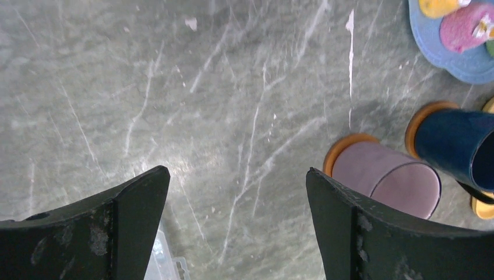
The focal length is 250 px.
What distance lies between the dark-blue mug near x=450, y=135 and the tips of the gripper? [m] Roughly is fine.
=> 0.29 m away.
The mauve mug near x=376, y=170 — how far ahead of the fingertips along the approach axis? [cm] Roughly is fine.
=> About 6 cm.
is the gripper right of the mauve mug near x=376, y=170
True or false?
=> False
